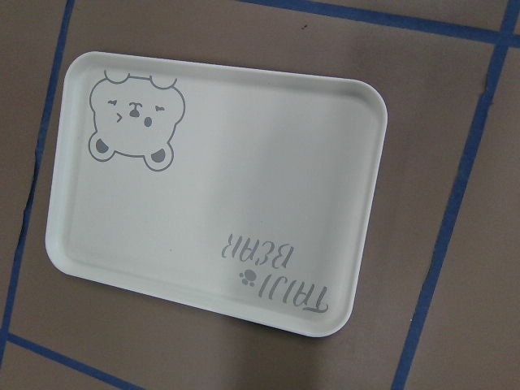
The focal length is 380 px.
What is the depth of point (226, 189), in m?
0.350
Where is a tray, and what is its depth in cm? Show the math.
Position in the image: (214, 186)
Edges: (54, 174), (369, 212)
Span in pixels = √((369 - 54)² + (212 - 174)²) = 317 px
True span ≈ 30.9 cm
Distance = focal length × true span / span in pixels = 380 × 30.9 / 317 = 37.0 cm
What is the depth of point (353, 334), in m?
0.330
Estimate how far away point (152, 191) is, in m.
0.366
